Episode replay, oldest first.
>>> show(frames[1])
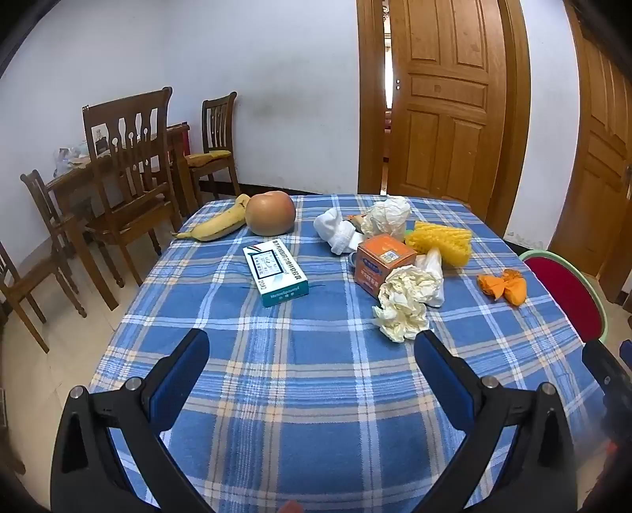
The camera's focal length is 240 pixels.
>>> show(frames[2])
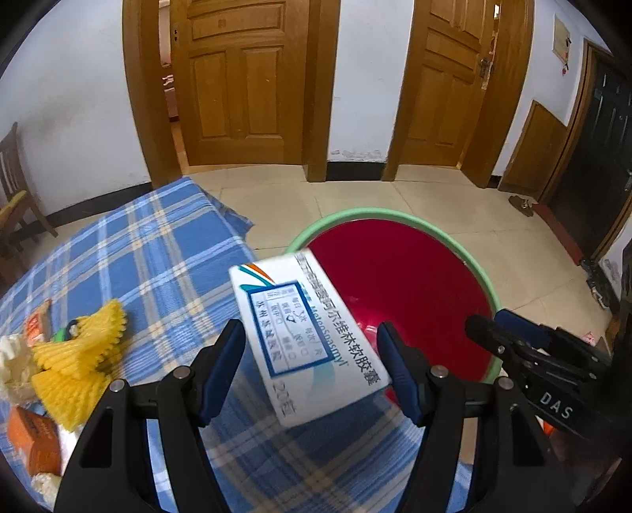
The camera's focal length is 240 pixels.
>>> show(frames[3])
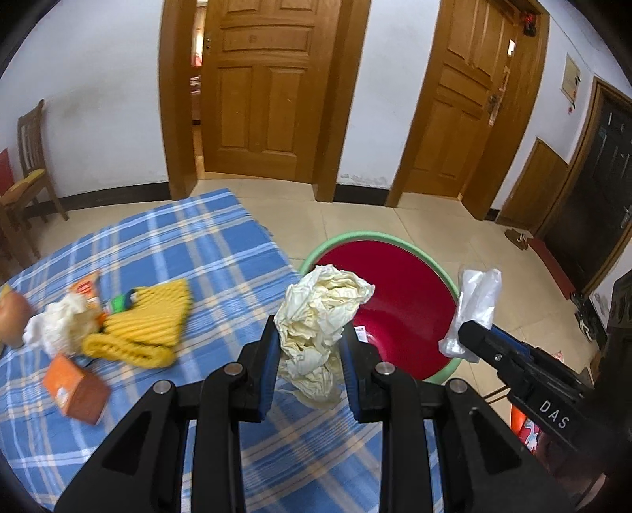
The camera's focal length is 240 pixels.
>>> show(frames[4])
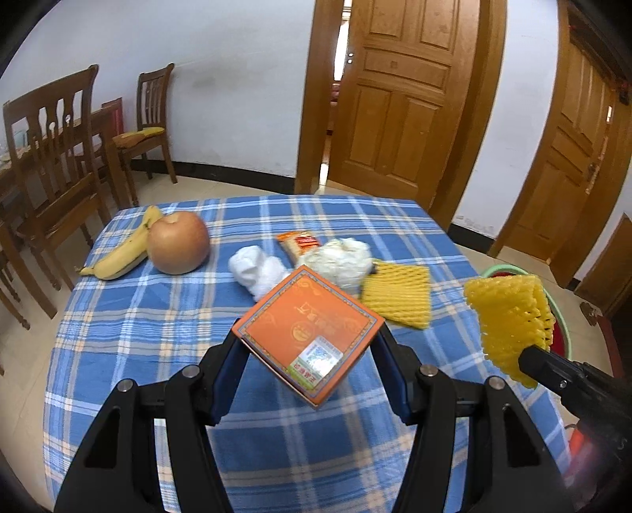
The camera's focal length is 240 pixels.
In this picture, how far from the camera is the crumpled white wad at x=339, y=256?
17.4 centimetres
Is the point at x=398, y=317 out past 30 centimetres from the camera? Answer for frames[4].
no
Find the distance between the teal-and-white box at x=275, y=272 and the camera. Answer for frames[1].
24.9 centimetres
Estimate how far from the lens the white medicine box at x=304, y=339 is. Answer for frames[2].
10.0 centimetres
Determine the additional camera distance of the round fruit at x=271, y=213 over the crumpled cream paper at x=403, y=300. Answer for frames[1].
13.5 centimetres
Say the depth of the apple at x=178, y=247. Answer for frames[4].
21.2 centimetres
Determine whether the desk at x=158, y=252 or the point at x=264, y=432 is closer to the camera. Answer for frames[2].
the point at x=264, y=432
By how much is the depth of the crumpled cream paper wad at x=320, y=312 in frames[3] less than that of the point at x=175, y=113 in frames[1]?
169.7 centimetres
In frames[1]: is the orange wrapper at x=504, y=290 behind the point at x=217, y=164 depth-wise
no
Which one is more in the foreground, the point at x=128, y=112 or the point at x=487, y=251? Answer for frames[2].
the point at x=128, y=112
